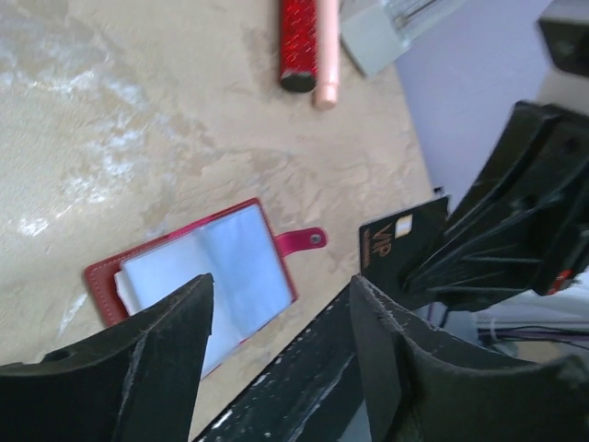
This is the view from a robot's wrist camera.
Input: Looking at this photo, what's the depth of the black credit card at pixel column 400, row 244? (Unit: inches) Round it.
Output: 8
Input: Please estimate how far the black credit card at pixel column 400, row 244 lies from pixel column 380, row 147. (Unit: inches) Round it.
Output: 15
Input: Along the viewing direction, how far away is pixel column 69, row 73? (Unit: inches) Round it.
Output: 9
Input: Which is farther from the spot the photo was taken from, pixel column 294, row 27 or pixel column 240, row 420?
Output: pixel column 294, row 27
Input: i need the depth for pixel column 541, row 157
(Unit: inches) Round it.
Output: 7
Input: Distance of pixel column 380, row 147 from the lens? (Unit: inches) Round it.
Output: 21
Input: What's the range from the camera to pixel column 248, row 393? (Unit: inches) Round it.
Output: 11
